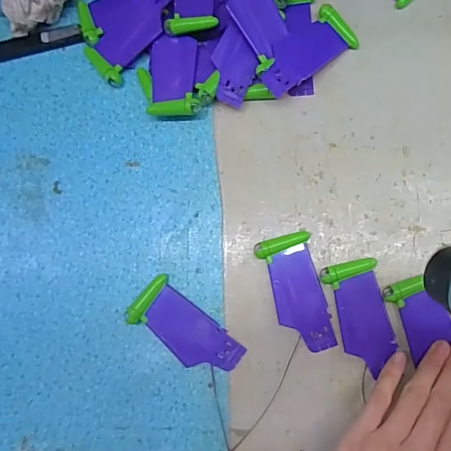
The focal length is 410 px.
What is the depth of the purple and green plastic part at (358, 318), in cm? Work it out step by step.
Opposite edges: (345, 262), (375, 379)
Physical size ≈ 9.1 cm
Apparent size = √((375 − 345)² + (379 − 262)²) = 121 px
Depth = focal length × physical size ÷ apparent size = 410 × 9.1 ÷ 121 = 30.8 cm
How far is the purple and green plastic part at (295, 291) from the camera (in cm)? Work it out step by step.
Opposite edges: (281, 236), (312, 352)
Physical size ≈ 9.2 cm
Apparent size = √((312 − 281)² + (352 − 236)²) = 120 px
Depth = focal length × physical size ÷ apparent size = 410 × 9.2 ÷ 120 = 31.4 cm
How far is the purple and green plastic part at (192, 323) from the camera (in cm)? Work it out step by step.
Opposite edges: (143, 289), (230, 370)
Physical size ≈ 9.1 cm
Apparent size = √((230 − 143)² + (370 − 289)²) = 119 px
Depth = focal length × physical size ÷ apparent size = 410 × 9.1 ÷ 119 = 31.4 cm
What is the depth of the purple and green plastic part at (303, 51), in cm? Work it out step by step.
Opposite edges: (261, 81), (342, 18)
Physical size ≈ 8.4 cm
Apparent size = √((342 − 261)² + (81 − 18)²) = 103 px
Depth = focal length × physical size ÷ apparent size = 410 × 8.4 ÷ 103 = 33.4 cm
